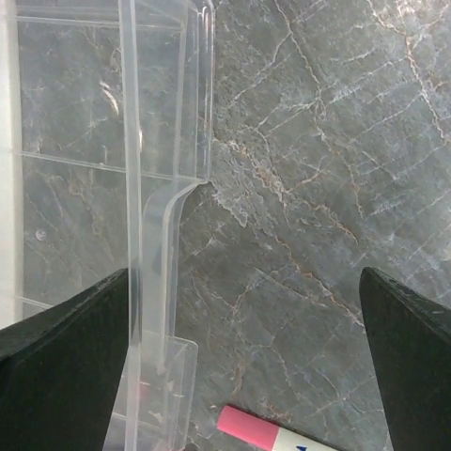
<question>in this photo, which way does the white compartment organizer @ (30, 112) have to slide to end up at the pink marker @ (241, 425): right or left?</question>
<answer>Right.</answer>
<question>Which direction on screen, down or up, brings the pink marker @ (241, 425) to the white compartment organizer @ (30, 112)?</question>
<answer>Up.</answer>
